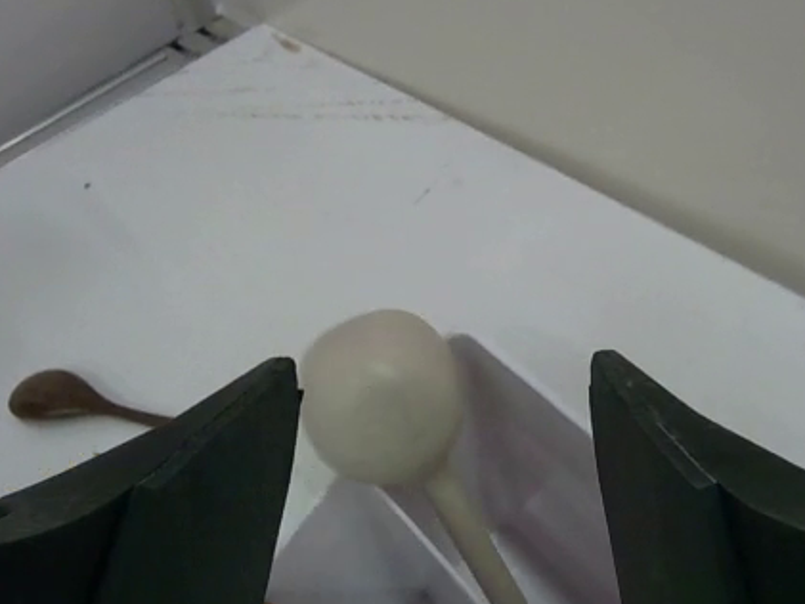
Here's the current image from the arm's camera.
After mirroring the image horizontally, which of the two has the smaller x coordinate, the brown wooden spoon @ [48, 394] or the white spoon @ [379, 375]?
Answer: The white spoon.
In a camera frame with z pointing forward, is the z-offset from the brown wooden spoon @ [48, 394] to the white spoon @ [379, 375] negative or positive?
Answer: Negative.
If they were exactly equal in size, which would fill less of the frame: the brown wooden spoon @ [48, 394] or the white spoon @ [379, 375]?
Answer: The brown wooden spoon.
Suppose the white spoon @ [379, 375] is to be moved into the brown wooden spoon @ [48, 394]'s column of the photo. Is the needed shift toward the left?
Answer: Yes.
